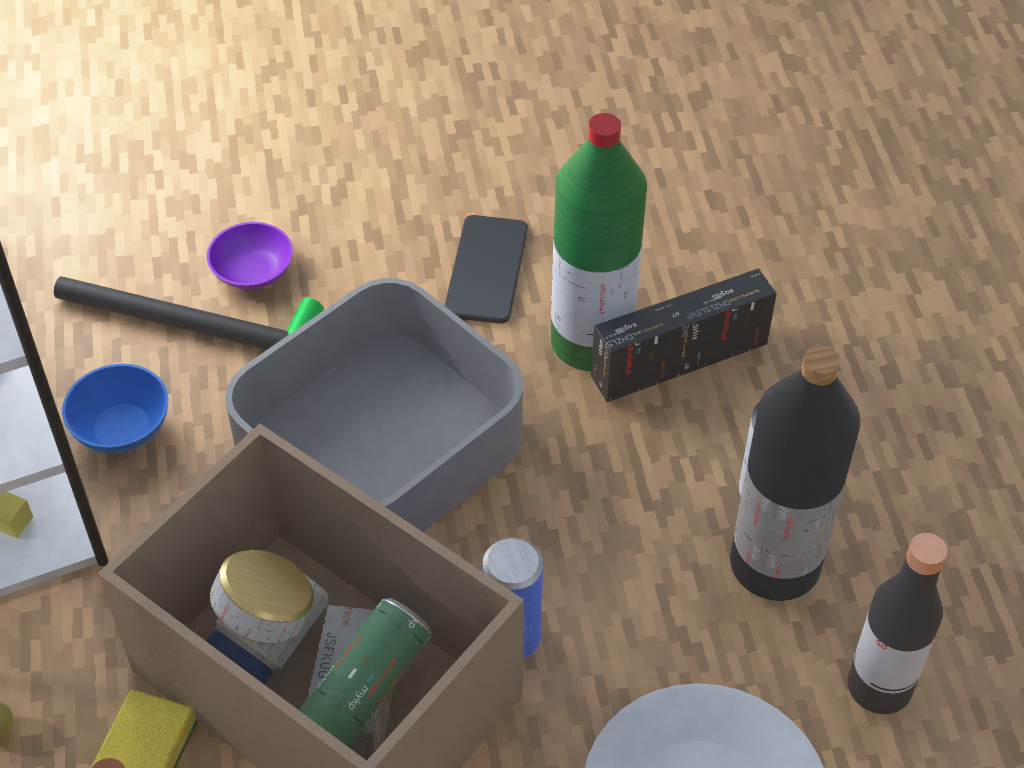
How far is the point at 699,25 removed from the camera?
2.149 metres

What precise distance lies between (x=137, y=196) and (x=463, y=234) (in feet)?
1.240

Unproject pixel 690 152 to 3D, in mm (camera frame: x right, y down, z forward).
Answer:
(208, -270, 2011)

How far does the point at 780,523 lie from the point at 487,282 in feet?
1.602

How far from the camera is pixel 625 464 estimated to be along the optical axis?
5.696 ft

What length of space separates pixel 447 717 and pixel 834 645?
1.304ft

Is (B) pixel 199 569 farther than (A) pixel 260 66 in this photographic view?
No

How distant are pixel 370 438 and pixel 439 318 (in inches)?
5.54

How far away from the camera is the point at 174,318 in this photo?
71.88 inches

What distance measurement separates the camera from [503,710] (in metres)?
1.550

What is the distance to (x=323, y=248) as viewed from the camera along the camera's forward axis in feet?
6.287

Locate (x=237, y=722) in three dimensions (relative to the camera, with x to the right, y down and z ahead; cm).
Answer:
(-23.5, 29.0, 148.0)

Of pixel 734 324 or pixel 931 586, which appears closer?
pixel 931 586

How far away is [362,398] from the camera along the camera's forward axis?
70.20 inches

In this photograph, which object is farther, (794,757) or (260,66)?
(260,66)

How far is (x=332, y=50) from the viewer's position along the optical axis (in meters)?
2.119

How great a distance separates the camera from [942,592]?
1.645 m

